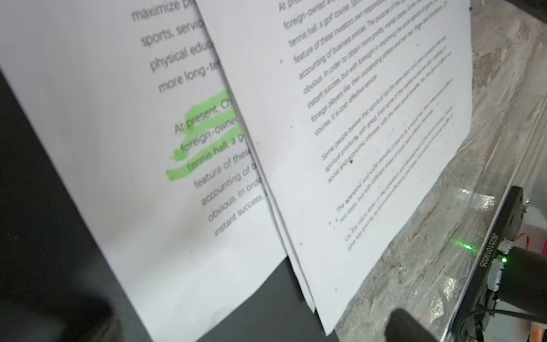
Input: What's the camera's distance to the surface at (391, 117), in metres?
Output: 0.186 m.
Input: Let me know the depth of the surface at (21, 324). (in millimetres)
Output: 79 mm.
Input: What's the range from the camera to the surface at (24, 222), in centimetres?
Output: 7.5 cm.
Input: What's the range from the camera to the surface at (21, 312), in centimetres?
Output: 7.9 cm.
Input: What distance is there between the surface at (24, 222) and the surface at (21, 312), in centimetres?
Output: 2.3 cm.
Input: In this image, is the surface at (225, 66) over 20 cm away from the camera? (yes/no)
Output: No.
